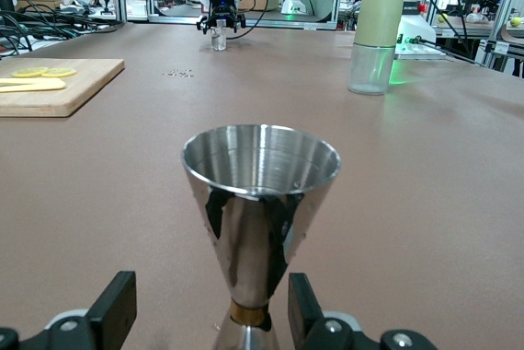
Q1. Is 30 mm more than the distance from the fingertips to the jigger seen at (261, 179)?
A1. no

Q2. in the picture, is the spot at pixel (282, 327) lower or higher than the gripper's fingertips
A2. lower

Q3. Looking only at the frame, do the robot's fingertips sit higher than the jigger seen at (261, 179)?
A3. no

